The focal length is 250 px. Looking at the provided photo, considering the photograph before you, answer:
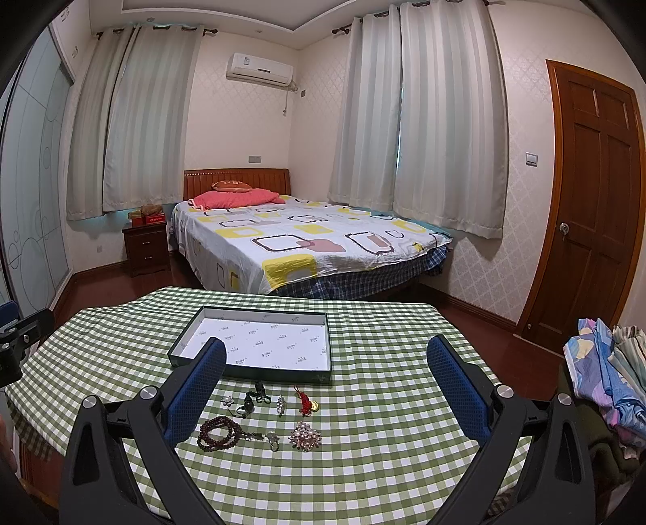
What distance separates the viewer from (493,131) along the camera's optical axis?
1145 millimetres

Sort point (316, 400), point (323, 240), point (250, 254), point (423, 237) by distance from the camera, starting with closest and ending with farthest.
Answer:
point (316, 400)
point (250, 254)
point (323, 240)
point (423, 237)

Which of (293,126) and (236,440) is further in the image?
(293,126)

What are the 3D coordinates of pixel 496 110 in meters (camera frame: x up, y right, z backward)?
(1.056, 1.117, -1.087)

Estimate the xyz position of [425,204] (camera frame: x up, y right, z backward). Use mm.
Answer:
(487, 736, -1701)

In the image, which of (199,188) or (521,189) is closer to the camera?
(521,189)

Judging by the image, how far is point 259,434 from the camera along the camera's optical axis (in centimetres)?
30.4

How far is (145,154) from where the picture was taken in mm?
1750

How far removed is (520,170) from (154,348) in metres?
2.000

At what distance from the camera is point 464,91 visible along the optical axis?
1219 millimetres

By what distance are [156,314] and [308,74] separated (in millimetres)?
3201

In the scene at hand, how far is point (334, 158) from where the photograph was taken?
2.285m

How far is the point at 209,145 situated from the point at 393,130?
6.393 ft

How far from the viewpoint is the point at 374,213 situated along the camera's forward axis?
2.123 m

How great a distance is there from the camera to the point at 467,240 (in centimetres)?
158.5

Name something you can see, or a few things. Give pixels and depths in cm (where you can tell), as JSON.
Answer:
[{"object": "dark bead bracelet", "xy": [218, 433]}, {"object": "red charm", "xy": [307, 402], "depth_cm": 37.2}, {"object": "wooden door", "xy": [594, 210]}, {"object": "dark pendant", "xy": [254, 398], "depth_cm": 37.8}, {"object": "sparkly brooch", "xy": [305, 435], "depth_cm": 30.7}]

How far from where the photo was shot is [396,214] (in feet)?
6.628

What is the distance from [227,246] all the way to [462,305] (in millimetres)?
1662
